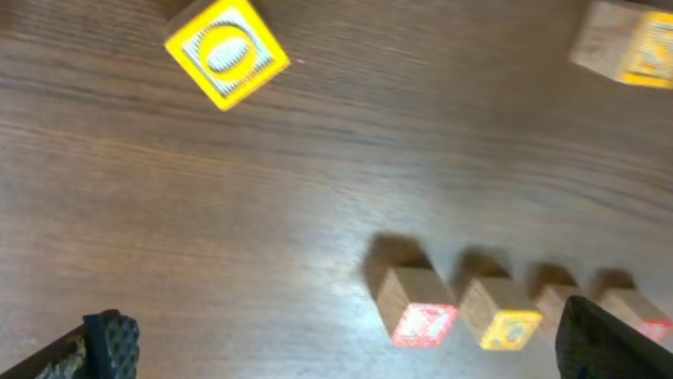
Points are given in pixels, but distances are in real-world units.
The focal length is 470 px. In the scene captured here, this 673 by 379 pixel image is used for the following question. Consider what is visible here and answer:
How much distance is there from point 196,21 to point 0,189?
11.6cm

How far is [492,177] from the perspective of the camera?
253 mm

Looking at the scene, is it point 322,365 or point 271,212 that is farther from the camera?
point 322,365

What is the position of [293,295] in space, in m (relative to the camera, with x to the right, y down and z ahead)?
(-0.024, 0.058, 0.263)

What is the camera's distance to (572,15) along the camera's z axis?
21.3cm

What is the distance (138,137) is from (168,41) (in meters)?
0.059

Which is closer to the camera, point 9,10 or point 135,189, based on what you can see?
point 9,10

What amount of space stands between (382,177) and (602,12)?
0.125m

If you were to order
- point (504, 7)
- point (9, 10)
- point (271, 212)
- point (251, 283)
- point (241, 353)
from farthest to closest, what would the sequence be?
point (241, 353) → point (251, 283) → point (271, 212) → point (504, 7) → point (9, 10)

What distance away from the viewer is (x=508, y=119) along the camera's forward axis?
23.6 cm

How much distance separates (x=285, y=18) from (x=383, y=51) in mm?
45

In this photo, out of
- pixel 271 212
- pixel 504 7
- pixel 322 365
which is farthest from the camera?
pixel 322 365

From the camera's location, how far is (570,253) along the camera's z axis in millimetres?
303

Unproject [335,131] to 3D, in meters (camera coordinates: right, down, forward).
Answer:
(0.000, -0.027, 0.215)

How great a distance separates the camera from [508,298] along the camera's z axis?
282 millimetres

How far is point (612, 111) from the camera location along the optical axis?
9.83 inches

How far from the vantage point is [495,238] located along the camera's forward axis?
0.278 m

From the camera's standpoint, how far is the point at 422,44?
20.3cm

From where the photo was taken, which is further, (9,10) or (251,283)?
(251,283)

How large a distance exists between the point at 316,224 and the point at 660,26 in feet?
0.572

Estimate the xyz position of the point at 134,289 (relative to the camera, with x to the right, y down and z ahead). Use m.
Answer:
(-0.100, 0.049, 0.234)

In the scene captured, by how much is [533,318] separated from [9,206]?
27.3cm

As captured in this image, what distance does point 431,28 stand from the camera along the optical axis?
0.200 m
